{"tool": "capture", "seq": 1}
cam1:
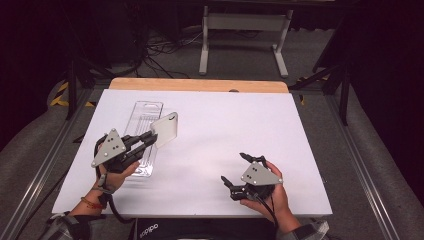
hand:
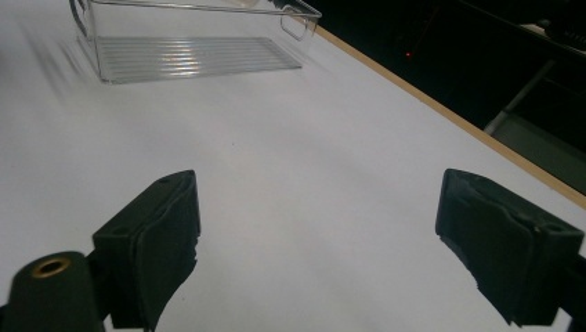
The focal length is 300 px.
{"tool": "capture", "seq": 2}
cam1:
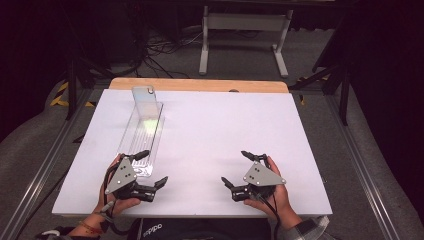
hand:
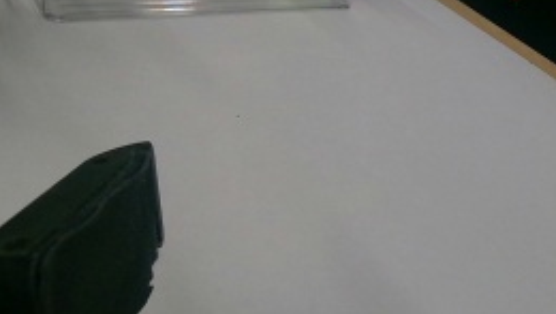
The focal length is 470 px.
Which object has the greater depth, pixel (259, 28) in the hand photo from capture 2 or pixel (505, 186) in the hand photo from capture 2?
Pixel (259, 28) in the hand photo from capture 2

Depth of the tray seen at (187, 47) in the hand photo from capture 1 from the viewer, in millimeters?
357 mm

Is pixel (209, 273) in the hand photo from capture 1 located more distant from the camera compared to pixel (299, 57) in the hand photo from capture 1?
No

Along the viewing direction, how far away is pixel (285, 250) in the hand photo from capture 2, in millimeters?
205 mm

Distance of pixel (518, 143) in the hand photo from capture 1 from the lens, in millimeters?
1432 mm

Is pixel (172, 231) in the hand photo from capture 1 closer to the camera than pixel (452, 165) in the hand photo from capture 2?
Yes

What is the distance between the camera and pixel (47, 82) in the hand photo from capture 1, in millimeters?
250 mm

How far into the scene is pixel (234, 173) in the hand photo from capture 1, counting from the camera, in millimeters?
235 mm

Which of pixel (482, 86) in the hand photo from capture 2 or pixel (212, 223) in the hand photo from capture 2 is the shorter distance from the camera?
Pixel (212, 223) in the hand photo from capture 2

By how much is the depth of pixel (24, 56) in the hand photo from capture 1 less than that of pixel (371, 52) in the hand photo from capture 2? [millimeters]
95 mm

